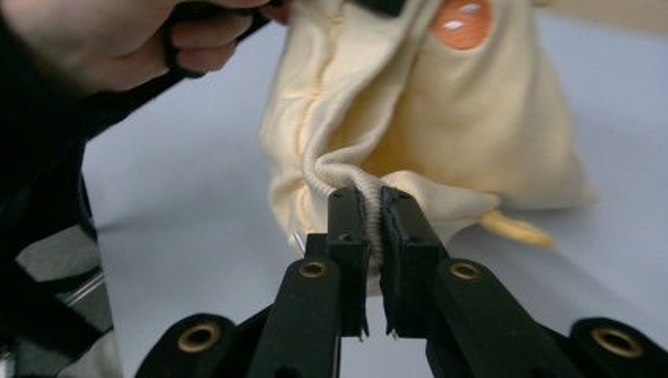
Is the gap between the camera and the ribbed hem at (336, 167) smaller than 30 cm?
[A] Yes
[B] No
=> [A]
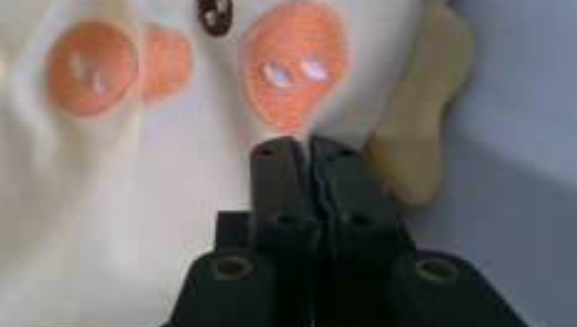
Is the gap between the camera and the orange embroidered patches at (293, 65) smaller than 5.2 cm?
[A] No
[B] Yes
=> [A]
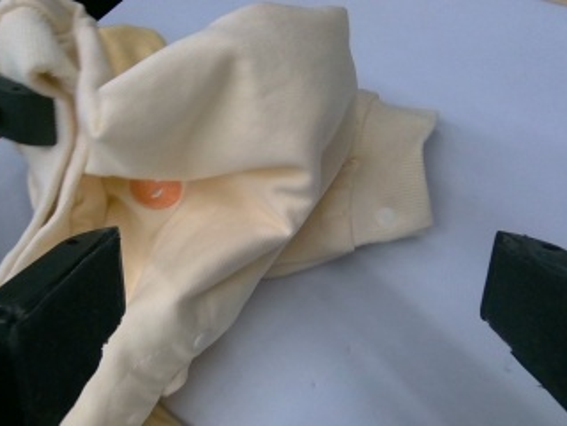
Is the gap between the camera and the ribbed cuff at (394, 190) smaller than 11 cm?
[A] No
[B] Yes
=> [A]
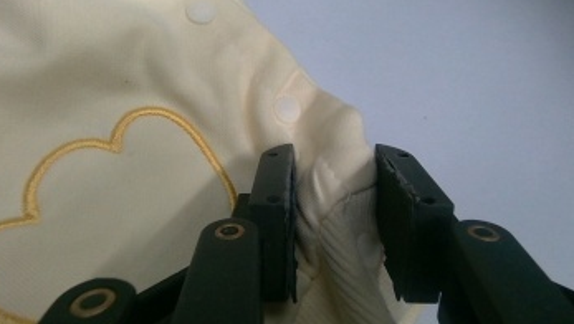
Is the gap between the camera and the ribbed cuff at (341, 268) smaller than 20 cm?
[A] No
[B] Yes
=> [B]
